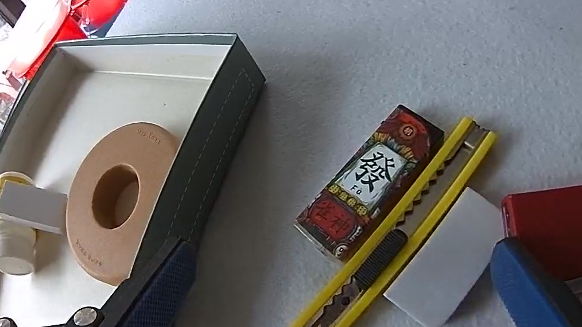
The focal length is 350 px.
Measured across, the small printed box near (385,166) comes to 2.5 cm.
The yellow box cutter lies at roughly 12.4 cm from the camera.
